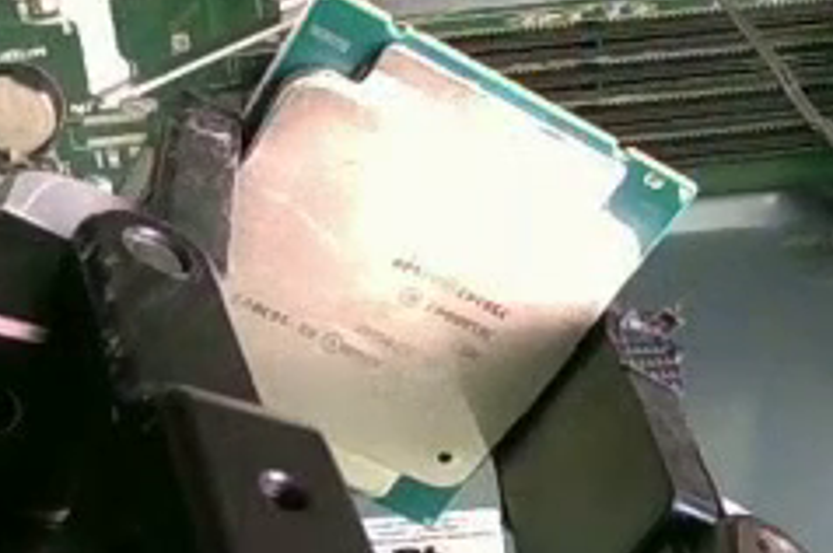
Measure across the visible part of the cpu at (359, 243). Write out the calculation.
Real size ≈ 4.2 cm
Edges: (236, 174), (566, 359)
Size in pixels = √((566 - 236)² + (359 - 174)²) = 378 px
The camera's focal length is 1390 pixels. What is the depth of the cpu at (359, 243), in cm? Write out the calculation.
Depth = focal length · real size / size in pixels = 1390 · 4.2 / 378 = 15.4 cm
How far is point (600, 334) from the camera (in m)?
0.149
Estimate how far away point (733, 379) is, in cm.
28.2
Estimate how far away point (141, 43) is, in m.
0.312
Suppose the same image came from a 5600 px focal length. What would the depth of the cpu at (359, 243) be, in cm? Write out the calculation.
Depth = focal length · real size / size in pixels = 5600 · 4.2 / 378 = 62.2 cm
